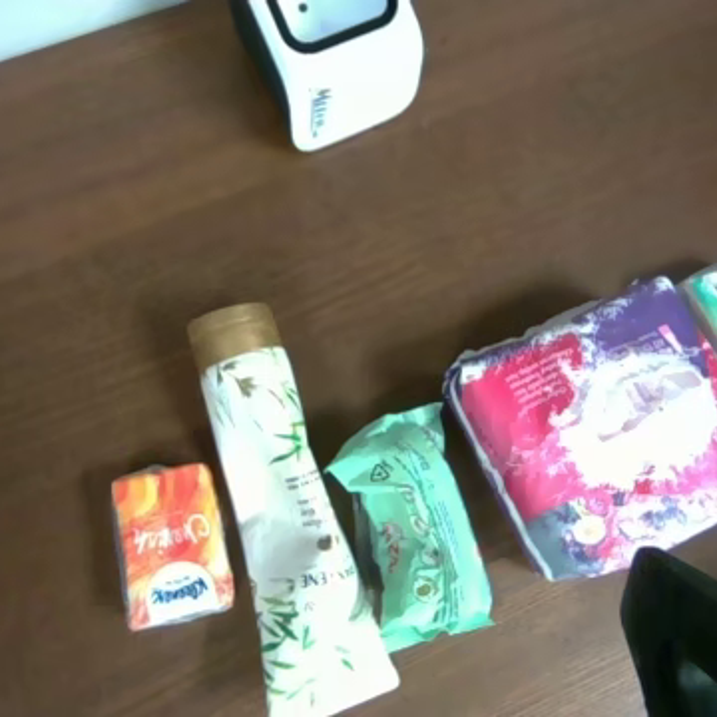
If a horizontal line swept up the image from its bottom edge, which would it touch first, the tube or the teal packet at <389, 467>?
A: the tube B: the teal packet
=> A
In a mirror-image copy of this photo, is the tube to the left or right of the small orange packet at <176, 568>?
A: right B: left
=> B
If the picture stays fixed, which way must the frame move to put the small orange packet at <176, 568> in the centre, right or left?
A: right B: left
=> B
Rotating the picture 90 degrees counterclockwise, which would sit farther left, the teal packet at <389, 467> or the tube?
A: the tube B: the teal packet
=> B
